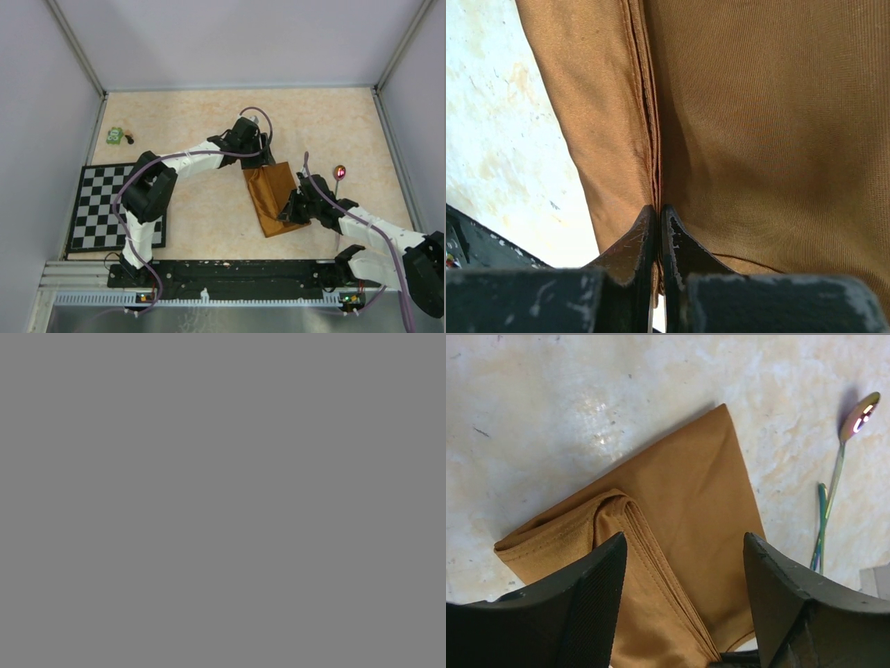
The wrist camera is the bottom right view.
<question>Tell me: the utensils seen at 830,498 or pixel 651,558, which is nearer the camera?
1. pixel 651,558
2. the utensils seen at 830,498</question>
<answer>1.</answer>
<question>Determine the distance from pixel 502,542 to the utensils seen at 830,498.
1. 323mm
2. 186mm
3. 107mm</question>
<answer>1.</answer>
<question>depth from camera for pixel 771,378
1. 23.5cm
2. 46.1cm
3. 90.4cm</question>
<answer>1.</answer>
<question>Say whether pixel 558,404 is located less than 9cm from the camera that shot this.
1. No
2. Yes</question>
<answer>1.</answer>
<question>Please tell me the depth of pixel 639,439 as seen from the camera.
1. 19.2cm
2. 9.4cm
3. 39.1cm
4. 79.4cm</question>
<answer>1.</answer>
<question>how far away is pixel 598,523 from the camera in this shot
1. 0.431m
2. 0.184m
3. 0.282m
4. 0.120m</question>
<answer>2.</answer>
